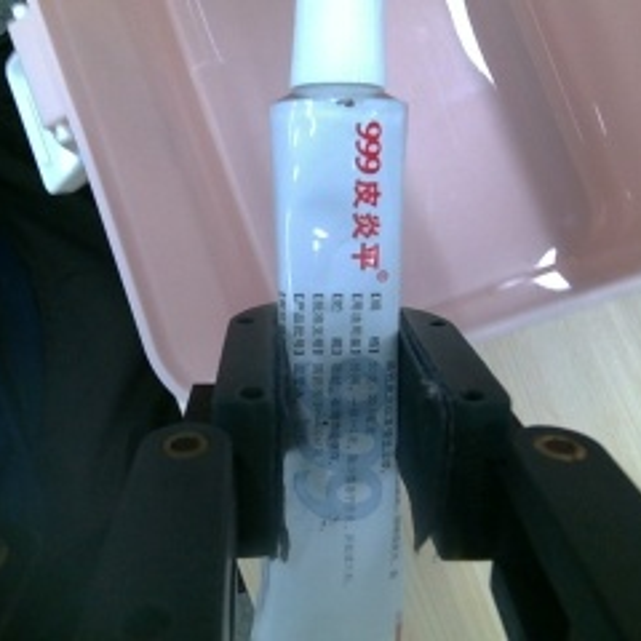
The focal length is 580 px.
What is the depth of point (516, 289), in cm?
25.2
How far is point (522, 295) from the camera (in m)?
0.251
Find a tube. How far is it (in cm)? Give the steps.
Position in the image: (329, 596)
Opposite edges: (280, 320), (395, 320)
Apparent size = 395 − 280 = 115 px
Real size ≈ 2.0 cm
Distance from the camera = focal length × real size / apparent size = 580 × 2.0 / 115 = 10.1 cm
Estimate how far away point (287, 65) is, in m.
0.269
